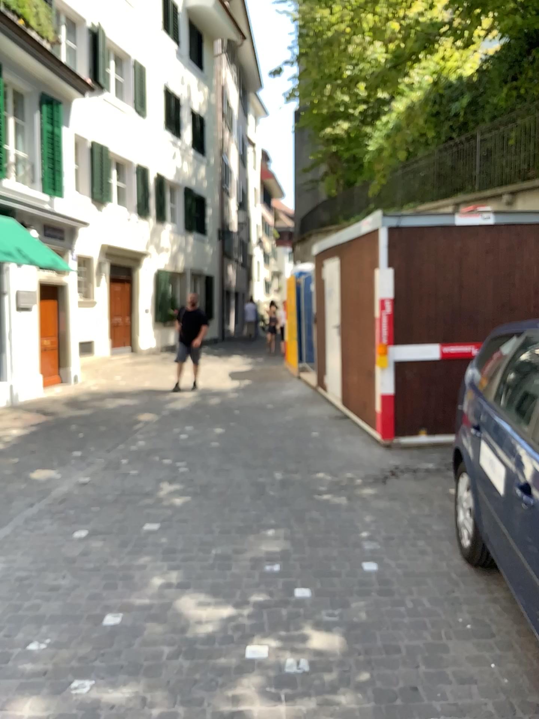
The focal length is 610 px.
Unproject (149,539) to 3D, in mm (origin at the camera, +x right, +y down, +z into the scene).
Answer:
(-818, 1221, 4086)

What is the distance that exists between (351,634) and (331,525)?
138 cm

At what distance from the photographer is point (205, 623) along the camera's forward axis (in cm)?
302

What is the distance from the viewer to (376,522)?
4.27m

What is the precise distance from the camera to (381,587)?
3336 mm

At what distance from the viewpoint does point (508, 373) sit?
10.3 ft

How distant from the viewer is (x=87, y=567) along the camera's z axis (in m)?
3.70

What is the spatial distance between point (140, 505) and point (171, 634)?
1.88 metres

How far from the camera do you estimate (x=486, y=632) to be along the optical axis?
2.86 m

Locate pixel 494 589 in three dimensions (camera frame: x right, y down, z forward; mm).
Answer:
(1190, 1238, 3242)

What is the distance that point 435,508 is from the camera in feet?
14.6

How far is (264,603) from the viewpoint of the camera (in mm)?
3197

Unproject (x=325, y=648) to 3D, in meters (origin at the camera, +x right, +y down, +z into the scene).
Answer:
(0.25, 1.33, 2.77)

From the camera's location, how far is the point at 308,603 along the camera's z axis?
10.4ft
